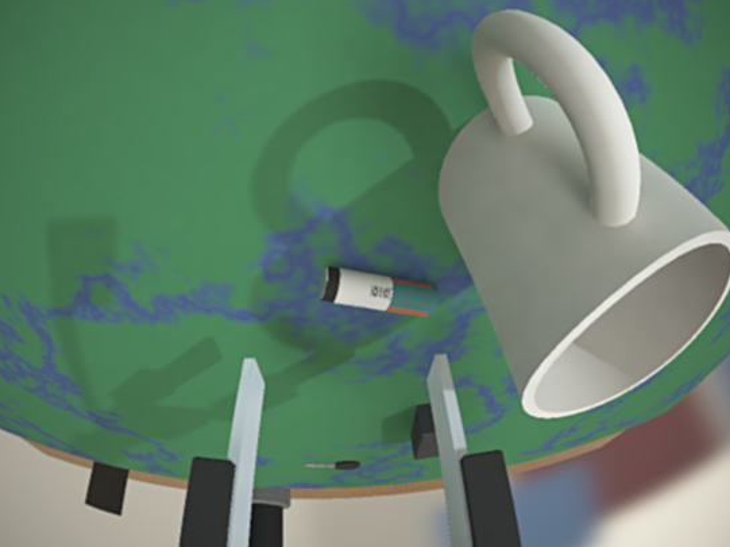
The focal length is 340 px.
Seen from the camera, the spot at pixel <377, 396> lies at a depth of 0.224 metres.
The block at <425, 431> is at a depth of 0.224 metres.
Along the camera's viewing axis, the key at <338, 465> is 0.328 metres out.
From the look of it, the mug at <566, 242> is 0.059 metres from the camera.
From where the picture was taken, the spot at pixel <311, 99> is about 0.094 metres away.
Looking through the camera, the battery at <378, 292> is about 0.136 metres away.
From the viewpoint of this photo, the spot at pixel <172, 149> is 0.097 metres away.
